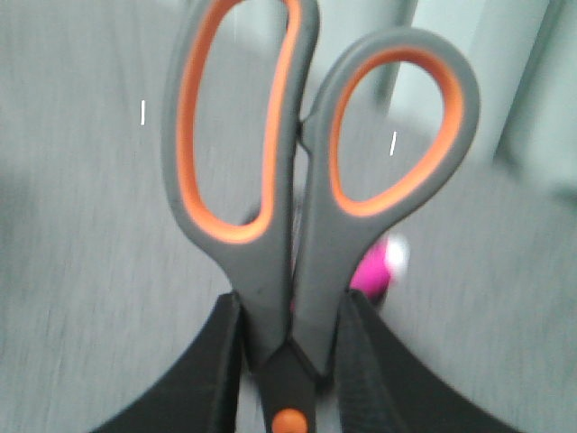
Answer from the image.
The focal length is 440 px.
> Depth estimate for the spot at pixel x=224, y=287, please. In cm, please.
33.6
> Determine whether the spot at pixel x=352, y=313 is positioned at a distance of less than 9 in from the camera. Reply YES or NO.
YES
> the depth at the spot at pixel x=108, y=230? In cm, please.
36.0
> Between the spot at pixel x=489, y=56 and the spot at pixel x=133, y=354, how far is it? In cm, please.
41.3
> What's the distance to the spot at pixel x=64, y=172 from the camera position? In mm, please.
401
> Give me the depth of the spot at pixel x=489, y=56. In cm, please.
43.9
